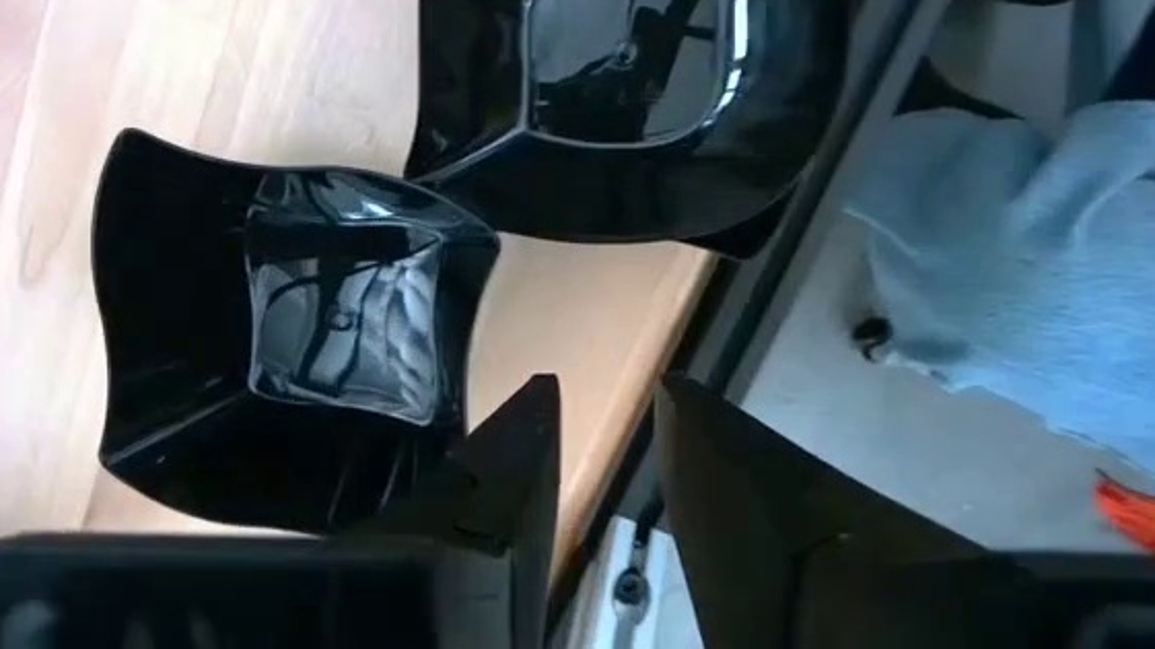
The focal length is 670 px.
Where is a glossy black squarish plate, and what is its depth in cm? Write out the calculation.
Pixel: (293, 277)
Opposite edges: (101, 312), (464, 377)
Apparent size = √((464 - 101)² + (377 - 312)²) = 369 px
Actual size ≈ 8.2 cm
Depth = focal length · actual size / apparent size = 670 · 8.2 / 369 = 14.9 cm
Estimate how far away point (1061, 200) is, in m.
0.340
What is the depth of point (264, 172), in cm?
15.3
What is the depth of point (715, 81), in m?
0.146
